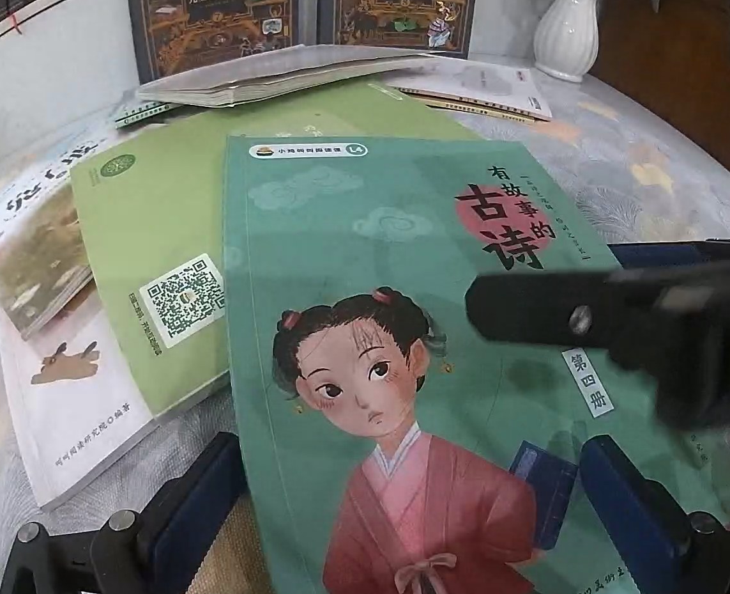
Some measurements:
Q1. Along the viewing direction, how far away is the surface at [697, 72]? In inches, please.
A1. 12.9in

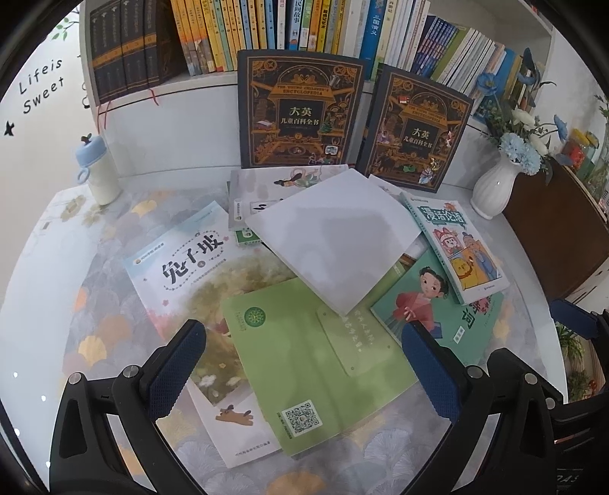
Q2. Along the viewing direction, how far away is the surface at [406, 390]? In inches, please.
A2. 9.0in

